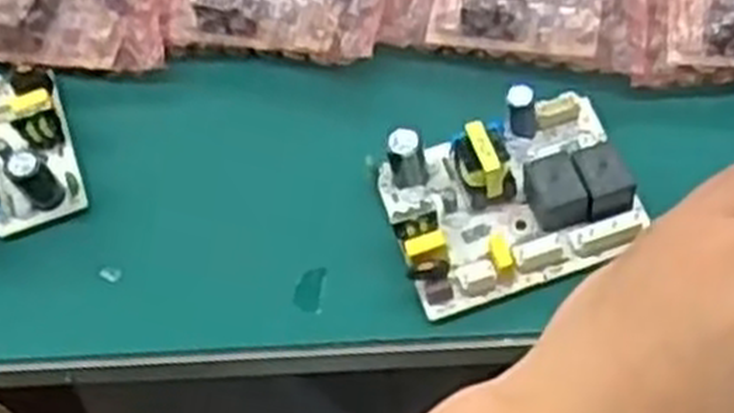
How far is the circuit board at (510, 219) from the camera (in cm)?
34.5
